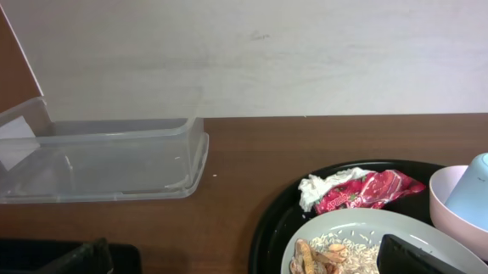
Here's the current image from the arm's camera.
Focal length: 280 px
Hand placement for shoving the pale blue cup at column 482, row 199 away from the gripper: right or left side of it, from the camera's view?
left
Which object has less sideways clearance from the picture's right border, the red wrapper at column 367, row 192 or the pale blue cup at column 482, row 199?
the pale blue cup
